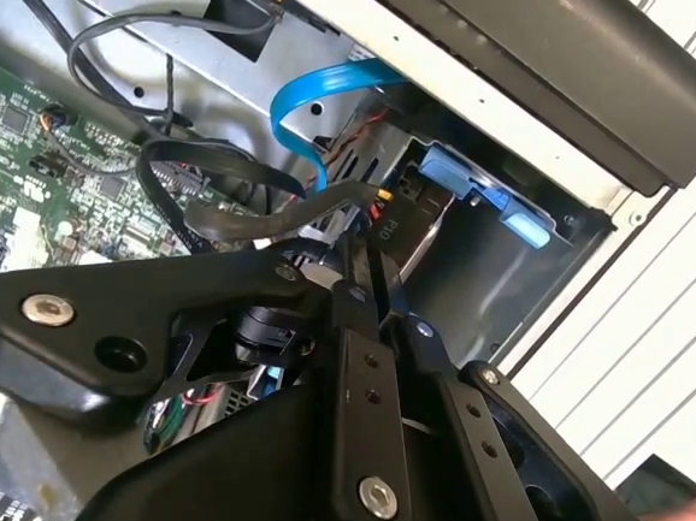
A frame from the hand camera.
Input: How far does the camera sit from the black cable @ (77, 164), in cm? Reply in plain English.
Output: Along the camera's viewing axis, the black cable @ (77, 164) is 27.3 cm out.
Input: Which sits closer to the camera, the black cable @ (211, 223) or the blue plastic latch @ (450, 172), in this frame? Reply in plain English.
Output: Looking at the black cable @ (211, 223) and the blue plastic latch @ (450, 172), the camera sits closer to the black cable.
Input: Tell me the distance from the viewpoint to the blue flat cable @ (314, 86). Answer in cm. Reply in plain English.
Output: The z-distance from the camera to the blue flat cable @ (314, 86) is 13.1 cm.
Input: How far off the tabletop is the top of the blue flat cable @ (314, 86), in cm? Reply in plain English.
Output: Measured up from the tabletop, the highest point of the blue flat cable @ (314, 86) is at 15.7 cm.
